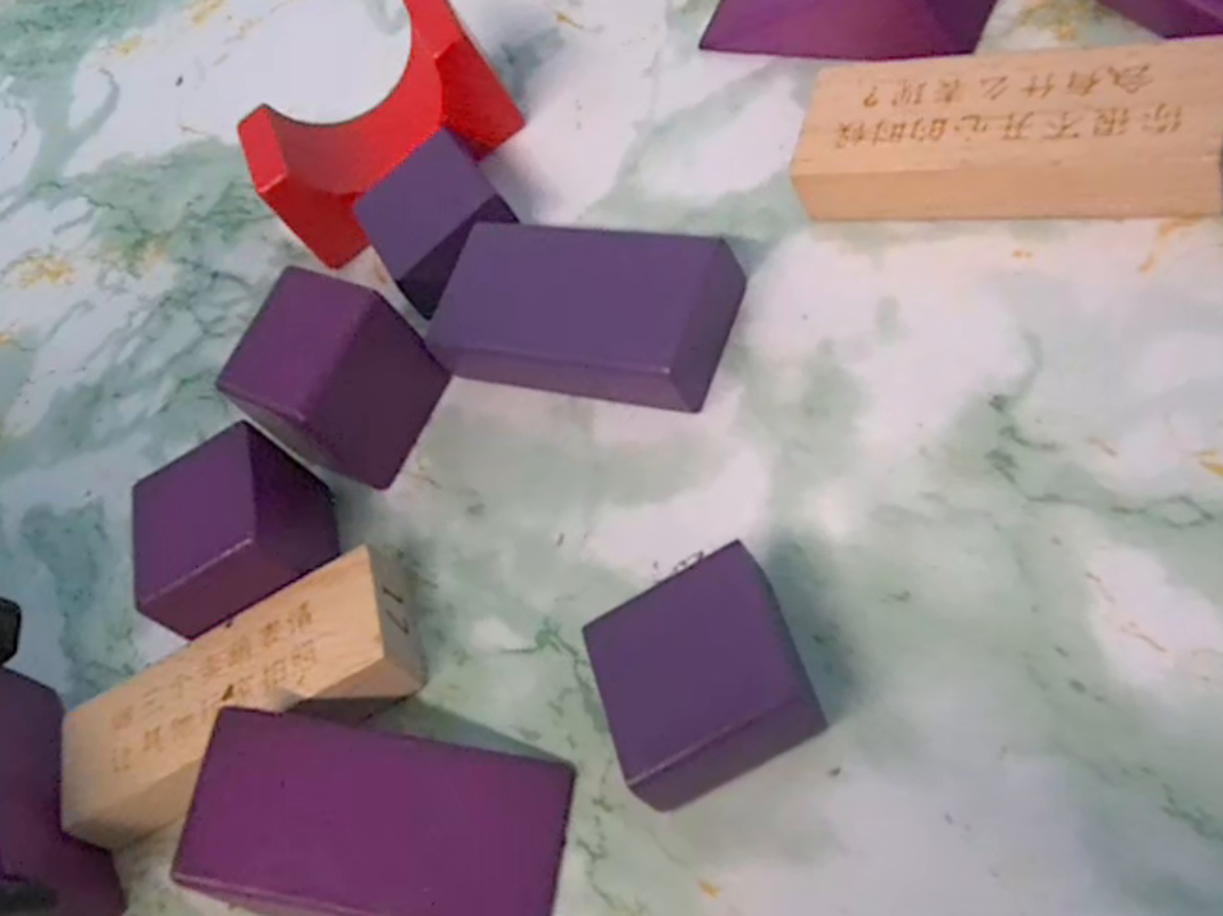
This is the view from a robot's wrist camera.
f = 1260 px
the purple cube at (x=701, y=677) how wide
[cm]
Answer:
3.2 cm
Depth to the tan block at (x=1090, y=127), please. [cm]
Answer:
21.5 cm
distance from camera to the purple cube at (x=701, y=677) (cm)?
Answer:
20.0 cm
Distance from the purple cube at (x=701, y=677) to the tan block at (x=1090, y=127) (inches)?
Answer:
4.3 in
